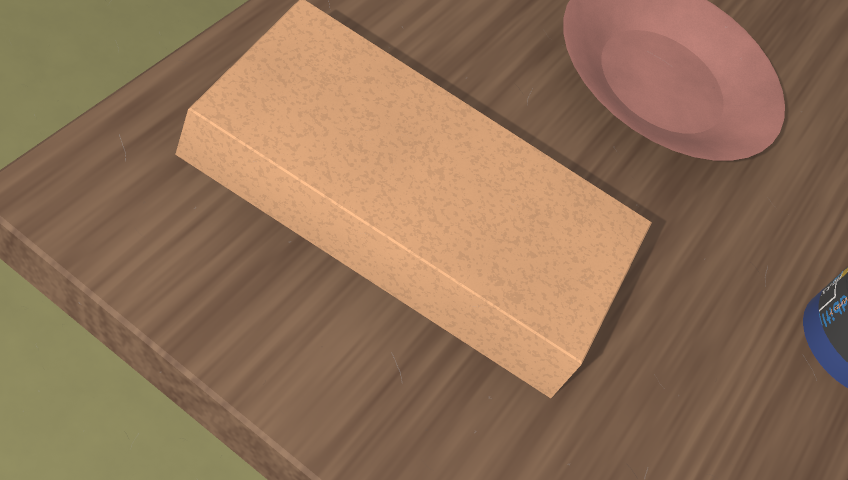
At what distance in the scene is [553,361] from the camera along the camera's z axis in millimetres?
553

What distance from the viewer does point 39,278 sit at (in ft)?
1.762

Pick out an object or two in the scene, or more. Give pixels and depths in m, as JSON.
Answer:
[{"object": "plate", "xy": [677, 74], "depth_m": 0.744}]

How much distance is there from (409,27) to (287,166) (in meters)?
0.174

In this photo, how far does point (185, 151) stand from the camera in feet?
1.882

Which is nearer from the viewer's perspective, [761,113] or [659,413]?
[659,413]

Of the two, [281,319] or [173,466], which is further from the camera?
[173,466]

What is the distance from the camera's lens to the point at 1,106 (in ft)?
5.257

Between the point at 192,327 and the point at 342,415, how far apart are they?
7.8 centimetres

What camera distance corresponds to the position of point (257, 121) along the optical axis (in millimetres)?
562

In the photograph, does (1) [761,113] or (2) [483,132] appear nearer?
(2) [483,132]

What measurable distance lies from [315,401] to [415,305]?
0.244 ft

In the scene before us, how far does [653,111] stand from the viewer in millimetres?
716

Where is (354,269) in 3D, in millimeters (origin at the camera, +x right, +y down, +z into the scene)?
(-34, 14, 574)

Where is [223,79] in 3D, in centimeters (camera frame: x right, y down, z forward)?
(-9.6, -7.7, 57.0)

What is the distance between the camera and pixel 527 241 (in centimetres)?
57.6

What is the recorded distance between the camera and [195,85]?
61.0 centimetres

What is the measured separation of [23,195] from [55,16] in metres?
1.277
